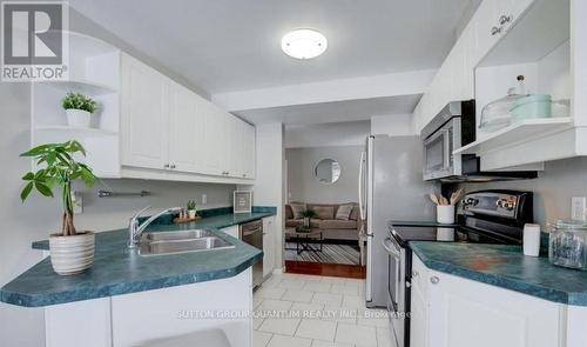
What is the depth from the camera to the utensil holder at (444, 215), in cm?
229.3
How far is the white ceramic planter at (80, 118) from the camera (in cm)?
159.8
